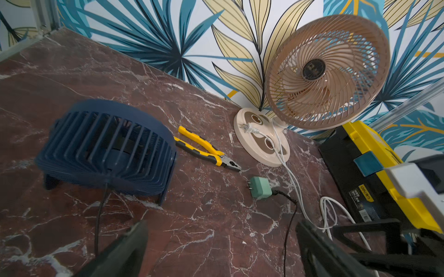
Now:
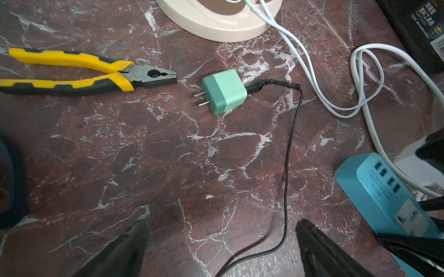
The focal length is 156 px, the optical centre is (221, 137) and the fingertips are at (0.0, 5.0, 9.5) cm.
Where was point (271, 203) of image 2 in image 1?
[275, 266]
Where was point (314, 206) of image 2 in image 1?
out of view
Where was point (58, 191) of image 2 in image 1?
[175, 199]
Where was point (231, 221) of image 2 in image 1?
[253, 265]
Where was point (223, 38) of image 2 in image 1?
[261, 161]
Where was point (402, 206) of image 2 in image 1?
out of view
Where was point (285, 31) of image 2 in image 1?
[289, 171]
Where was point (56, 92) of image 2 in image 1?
[190, 151]
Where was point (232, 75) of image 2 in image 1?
[266, 181]
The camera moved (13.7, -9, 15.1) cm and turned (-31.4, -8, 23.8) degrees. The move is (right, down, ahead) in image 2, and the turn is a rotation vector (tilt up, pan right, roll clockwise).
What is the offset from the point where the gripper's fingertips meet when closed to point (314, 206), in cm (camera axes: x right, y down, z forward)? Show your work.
Same point in image 1: out of view, so can't triangulate
Depth by eye ≈ 19.5 cm
Right of the camera ≈ 11.7 cm
Down from the camera ≈ 8.1 cm
From the fingertips = (right, down, depth) − fingertips = (11.7, 8.1, 19.5) − (0.0, 5.0, 9.5) = (11.7, 3.1, 10.0) cm
Between the fingers? no
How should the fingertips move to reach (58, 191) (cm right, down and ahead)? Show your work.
Same point in image 1: (175, 199)
Lens distortion: small
Without the rotation = (175, 199) rotated by (31.4, 8, -23.8) degrees = (209, 120)
Disparity in x = 209 − 58 = 151 px
Pixels from centre = 209 − 221 = -12 px
Depth = (focal length × move right − pixels from centre × move ahead) ÷ disparity = (156 × 13.7 − (-12) × 15.1) ÷ 151 = (2137.2 − (-181.2)) ÷ 151 = 2318.4 ÷ 151 = 15.4 cm
Right of the camera ≈ -16.2 cm
Down from the camera ≈ 5.0 cm
From the fingertips = (right, down, depth) − fingertips = (-16.2, 5.0, 15.4) − (0.0, 5.0, 9.5) = (-16.2, 0.0, 5.9) cm
Between the fingers? no
